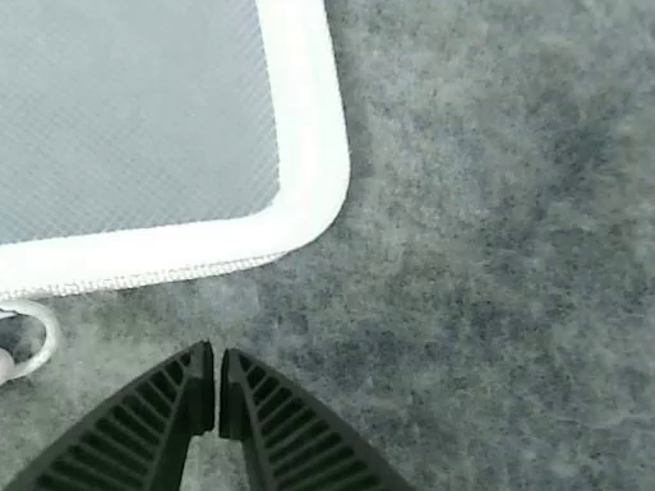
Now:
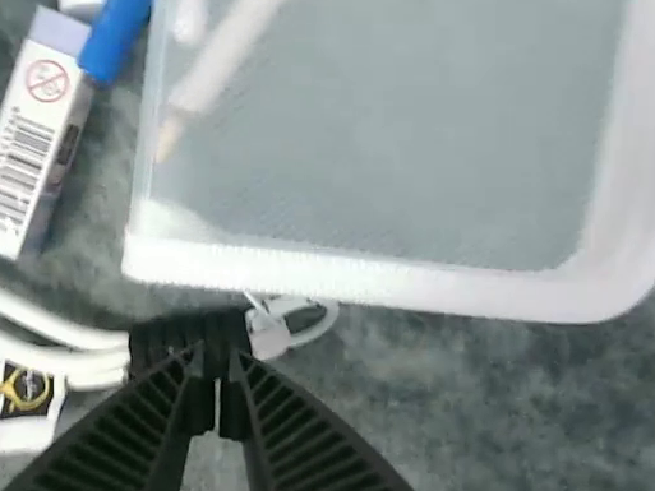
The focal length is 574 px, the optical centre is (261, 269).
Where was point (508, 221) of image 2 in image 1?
[211, 185]
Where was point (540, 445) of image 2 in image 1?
hidden
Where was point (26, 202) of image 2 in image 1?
out of view
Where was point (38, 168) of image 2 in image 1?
out of view
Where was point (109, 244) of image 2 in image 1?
out of view
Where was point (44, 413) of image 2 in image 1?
out of view
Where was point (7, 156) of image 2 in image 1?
out of view
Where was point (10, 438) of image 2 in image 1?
out of view
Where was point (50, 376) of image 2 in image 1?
out of view
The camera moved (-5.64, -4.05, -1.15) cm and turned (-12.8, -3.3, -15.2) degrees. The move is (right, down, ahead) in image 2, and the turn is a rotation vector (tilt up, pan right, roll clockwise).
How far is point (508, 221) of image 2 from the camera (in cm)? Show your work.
In image 1: (211, 185)
Lens distortion: small
Without the rotation = (211, 185) rotated by (12.8, 3.3, 15.2) degrees = (285, 42)
Parallax in x = 285 − 508 = -223 px
Pixels from centre = 285 − 261 = 24 px
Depth = (focal length × move right − pixels from centre × move ahead) / parallax = (574 × (-5.64) − 24 × (-1.15)) / (-223) = (-3237.36 − (-27.6)) / (-223) = -3209.76 / (-223) = 14.4 cm
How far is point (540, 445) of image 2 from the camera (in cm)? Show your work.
In image 1: hidden, so can't triangulate
Depth ≈ 14.8 cm
